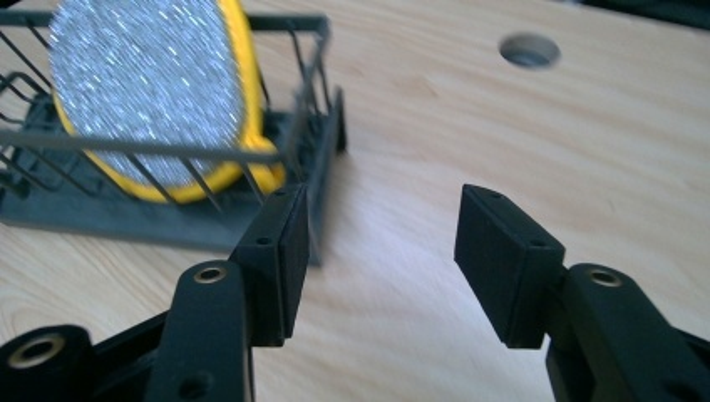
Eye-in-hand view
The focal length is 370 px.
Operator: Which is closer to where the photo was taken from, the point at 136,113 or the point at 575,293?
Robot: The point at 575,293
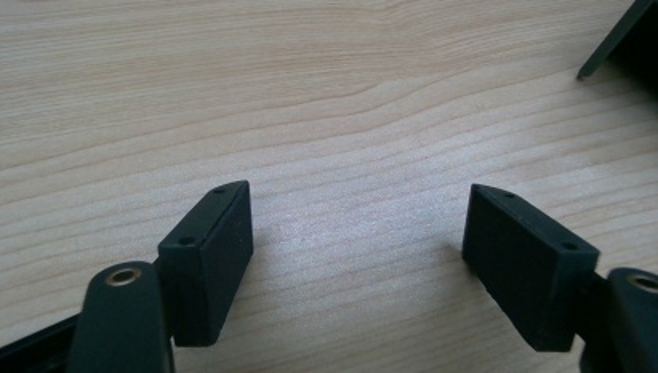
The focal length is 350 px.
Operator: Which is closer to where the photo was taken from, the point at 340,61 or the point at 284,349?
Robot: The point at 284,349
